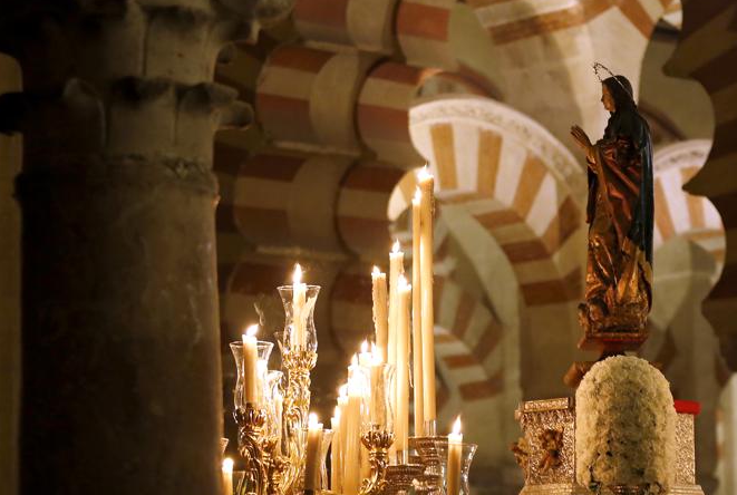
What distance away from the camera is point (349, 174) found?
10892mm

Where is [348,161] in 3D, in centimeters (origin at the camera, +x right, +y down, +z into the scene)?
(-10, -42, 1089)

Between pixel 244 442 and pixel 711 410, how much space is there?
8537 millimetres

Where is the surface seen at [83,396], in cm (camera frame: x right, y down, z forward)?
(-55, 29, 437)

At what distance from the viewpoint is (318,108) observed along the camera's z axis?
10782 millimetres

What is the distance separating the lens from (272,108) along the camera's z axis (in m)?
10.7

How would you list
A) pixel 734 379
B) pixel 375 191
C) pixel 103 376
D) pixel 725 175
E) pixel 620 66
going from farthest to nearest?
pixel 734 379 > pixel 620 66 > pixel 375 191 > pixel 725 175 > pixel 103 376

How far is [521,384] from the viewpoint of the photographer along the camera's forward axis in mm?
13251

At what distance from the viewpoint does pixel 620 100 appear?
24.7ft

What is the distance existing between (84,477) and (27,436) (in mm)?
181

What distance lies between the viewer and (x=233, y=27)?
4719mm

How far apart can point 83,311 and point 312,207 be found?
6.37 meters

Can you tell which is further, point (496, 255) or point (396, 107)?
point (496, 255)

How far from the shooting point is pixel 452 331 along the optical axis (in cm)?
1498

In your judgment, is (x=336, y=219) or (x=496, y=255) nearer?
(x=336, y=219)

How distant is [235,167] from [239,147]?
0.39 feet

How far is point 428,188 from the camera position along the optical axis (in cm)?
741

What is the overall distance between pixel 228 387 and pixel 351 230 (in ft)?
3.43

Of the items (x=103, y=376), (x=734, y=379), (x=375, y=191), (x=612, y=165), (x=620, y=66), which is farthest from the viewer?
(x=734, y=379)

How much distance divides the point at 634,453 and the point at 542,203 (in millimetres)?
5940

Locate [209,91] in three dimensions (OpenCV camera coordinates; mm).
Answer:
(-324, -316, 4551)

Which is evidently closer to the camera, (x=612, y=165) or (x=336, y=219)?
(x=612, y=165)

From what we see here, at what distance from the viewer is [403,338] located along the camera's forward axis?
708 cm
